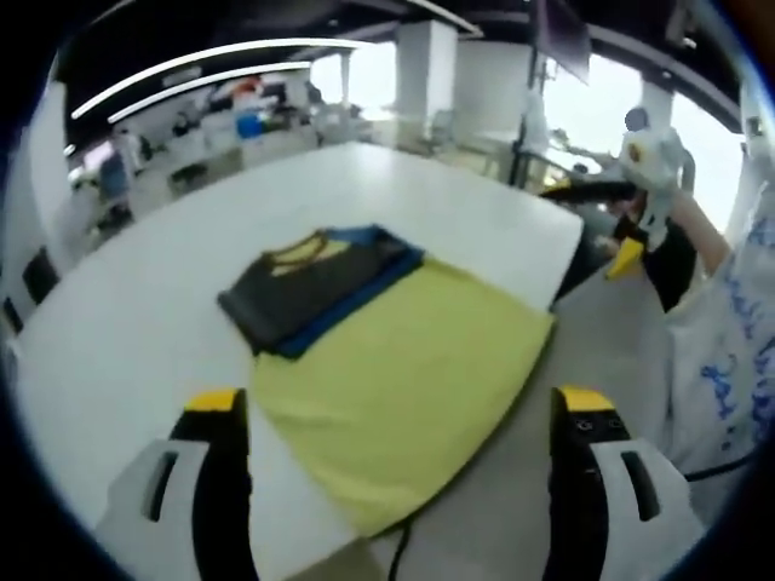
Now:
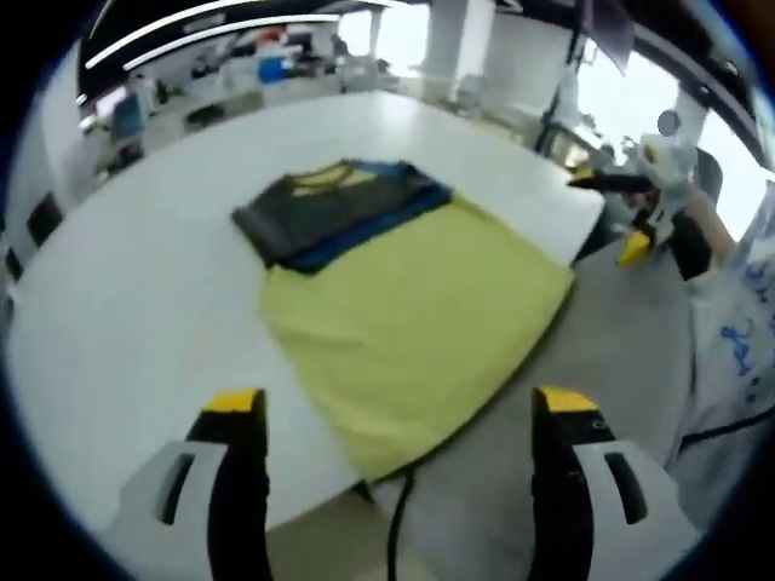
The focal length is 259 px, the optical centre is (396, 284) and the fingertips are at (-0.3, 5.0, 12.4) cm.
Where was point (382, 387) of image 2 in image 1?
[369, 459]
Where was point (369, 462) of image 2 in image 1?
[364, 522]
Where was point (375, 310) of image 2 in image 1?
[357, 388]
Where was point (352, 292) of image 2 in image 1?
[334, 373]
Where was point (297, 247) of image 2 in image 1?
[279, 334]
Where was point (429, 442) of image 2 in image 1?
[415, 503]
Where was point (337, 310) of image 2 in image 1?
[321, 392]
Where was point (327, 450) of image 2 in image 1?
[325, 515]
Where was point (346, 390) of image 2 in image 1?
[338, 463]
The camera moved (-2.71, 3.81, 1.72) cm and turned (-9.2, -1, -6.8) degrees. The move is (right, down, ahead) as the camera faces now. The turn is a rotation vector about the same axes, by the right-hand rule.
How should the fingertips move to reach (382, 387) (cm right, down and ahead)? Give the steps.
In image 1: (369, 459)
Lens distortion: too large to triangulate
Estimated depth ≈ 20.8 cm
Right of the camera ≈ -1.3 cm
Down from the camera ≈ 8.8 cm
From the fingertips = (right, down, depth) - fingertips = (-1.3, 8.8, 20.8) - (-0.3, 5.0, 12.4) = (-1.0, 3.8, 8.4) cm
Between the fingers? no
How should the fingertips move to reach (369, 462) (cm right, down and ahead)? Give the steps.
In image 1: (364, 522)
Lens distortion: too large to triangulate
Estimated depth ≈ 16.4 cm
Right of the camera ≈ -2.1 cm
Down from the camera ≈ 13.8 cm
From the fingertips = (right, down, depth) - fingertips = (-2.1, 13.8, 16.4) - (-0.3, 5.0, 12.4) = (-1.8, 8.8, 4.0) cm
Between the fingers? no
